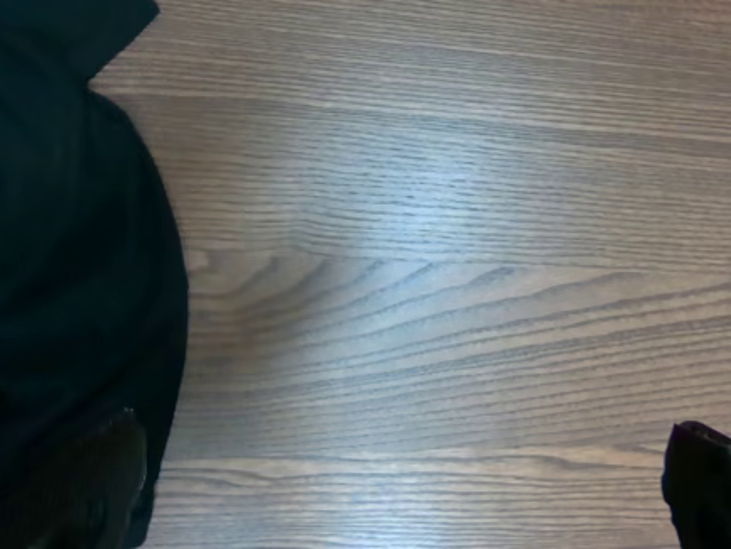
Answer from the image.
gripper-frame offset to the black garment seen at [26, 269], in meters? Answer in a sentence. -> Move the gripper 0.202 meters left, 0.065 meters down and 0.182 meters forward.
